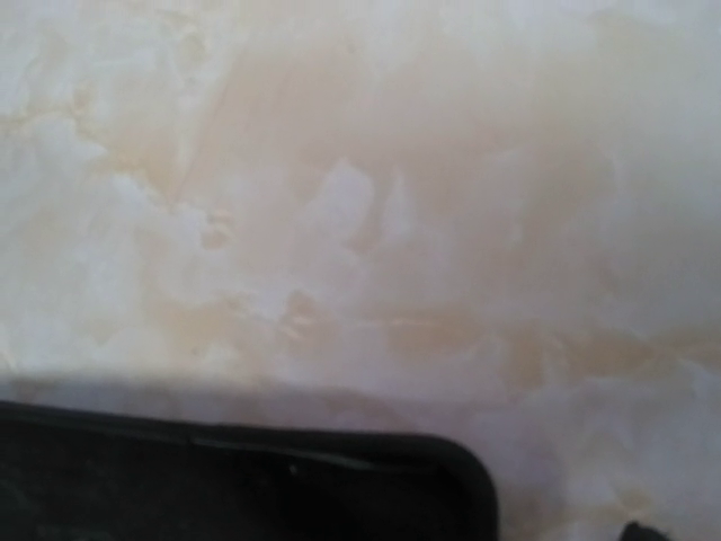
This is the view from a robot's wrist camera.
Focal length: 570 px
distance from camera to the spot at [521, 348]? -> about 4.2 in
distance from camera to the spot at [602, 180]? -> about 4.1 in
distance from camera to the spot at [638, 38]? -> about 4.1 in
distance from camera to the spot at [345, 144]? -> about 4.8 in
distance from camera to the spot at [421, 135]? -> about 4.6 in
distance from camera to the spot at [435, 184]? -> about 4.5 in
